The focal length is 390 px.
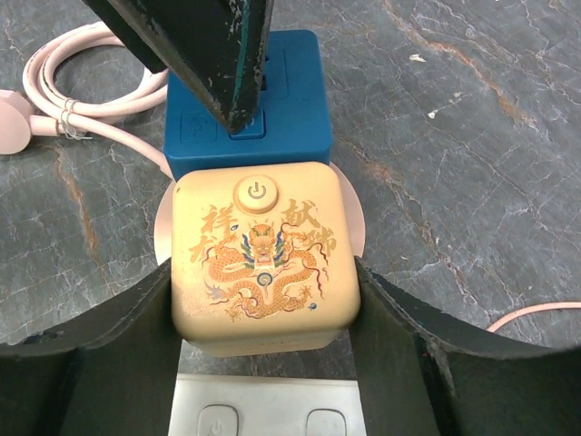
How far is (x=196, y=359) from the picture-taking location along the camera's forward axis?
0.615 feet

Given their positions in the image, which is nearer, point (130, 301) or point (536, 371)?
point (536, 371)

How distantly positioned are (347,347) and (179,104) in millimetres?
134

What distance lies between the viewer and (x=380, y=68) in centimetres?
26.6

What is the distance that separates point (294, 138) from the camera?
13.6cm

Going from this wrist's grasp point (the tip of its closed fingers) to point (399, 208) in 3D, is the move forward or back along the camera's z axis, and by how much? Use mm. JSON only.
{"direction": "forward", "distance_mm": 75}

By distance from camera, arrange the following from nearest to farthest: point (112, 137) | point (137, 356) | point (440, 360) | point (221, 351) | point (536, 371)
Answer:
point (536, 371), point (440, 360), point (137, 356), point (221, 351), point (112, 137)

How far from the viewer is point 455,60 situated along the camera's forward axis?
27.1 centimetres

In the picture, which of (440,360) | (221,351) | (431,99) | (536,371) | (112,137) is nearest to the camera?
(536,371)

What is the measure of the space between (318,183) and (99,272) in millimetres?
139

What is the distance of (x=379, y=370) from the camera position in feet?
0.336

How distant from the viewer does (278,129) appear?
13.7cm

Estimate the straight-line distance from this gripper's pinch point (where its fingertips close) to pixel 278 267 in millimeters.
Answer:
34

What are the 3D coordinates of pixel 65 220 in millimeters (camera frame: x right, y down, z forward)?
(-127, 1, 215)

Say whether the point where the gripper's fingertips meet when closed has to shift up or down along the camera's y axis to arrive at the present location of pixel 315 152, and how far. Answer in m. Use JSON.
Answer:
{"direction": "up", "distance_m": 0.040}

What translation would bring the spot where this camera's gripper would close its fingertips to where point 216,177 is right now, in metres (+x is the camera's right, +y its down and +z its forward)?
(-0.015, -0.031, -0.021)

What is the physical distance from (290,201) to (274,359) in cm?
9.6

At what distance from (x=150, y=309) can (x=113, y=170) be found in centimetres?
15.7

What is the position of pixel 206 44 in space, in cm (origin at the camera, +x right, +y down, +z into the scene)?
(-2.3, -4.8, 10.7)

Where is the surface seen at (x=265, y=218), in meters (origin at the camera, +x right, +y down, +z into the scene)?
(-0.008, 0.000, 0.123)

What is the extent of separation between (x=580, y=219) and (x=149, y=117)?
259 millimetres

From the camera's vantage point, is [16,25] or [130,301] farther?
[16,25]

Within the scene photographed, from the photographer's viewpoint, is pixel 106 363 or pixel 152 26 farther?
pixel 152 26

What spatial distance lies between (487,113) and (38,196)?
27.8 cm

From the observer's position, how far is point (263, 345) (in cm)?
12.6

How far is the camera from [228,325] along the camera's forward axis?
0.110 meters

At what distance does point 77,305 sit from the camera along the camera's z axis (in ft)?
0.642
